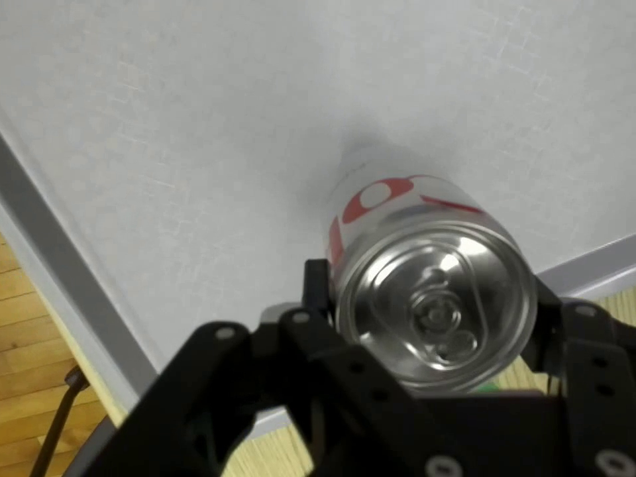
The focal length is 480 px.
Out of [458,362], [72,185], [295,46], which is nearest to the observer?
[458,362]

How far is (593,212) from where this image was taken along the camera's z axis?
260 mm

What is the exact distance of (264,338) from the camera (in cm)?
12.3

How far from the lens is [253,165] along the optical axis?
0.819 feet

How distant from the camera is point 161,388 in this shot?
0.318 feet

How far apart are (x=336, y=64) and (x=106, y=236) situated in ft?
0.49

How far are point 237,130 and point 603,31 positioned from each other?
185mm

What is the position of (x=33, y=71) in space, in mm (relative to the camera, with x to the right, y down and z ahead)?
(-138, -81, 235)

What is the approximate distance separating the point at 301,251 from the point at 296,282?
0.02 metres

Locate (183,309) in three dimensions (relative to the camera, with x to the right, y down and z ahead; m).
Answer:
(-0.076, 0.040, 0.275)

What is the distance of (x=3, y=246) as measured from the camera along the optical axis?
3.372ft

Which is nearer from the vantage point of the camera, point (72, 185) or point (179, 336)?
point (72, 185)

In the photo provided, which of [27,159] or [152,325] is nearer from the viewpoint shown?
[27,159]

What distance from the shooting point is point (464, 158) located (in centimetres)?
24.9

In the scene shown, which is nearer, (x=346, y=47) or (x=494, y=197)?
(x=346, y=47)

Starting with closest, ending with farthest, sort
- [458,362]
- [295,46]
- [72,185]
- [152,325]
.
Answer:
[458,362] → [295,46] → [72,185] → [152,325]

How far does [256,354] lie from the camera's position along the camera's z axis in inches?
4.67

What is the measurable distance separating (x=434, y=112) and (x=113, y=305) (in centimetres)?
20.3

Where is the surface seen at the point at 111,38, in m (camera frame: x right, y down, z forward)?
(-0.098, -0.095, 0.230)

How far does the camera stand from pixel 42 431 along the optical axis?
117.6cm

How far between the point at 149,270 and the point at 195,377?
18.0 cm

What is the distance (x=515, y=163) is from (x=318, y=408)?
0.20m

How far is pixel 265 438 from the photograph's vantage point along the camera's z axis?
30.6 centimetres
